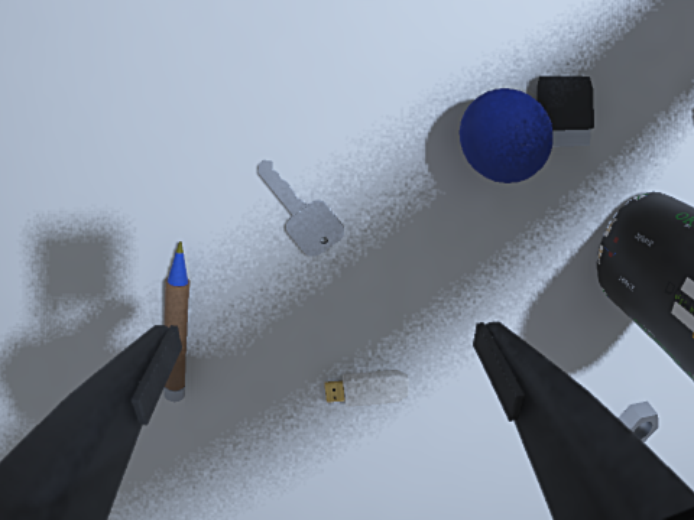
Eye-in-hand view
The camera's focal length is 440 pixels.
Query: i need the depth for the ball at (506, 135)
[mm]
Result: 165
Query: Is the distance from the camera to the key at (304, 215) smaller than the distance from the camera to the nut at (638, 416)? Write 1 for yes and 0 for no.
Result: 1
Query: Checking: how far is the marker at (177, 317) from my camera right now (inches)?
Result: 8.8
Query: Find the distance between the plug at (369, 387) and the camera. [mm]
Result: 251
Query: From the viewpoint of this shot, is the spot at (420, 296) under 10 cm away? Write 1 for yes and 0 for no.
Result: 0
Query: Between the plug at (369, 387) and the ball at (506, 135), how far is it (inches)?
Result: 6.3
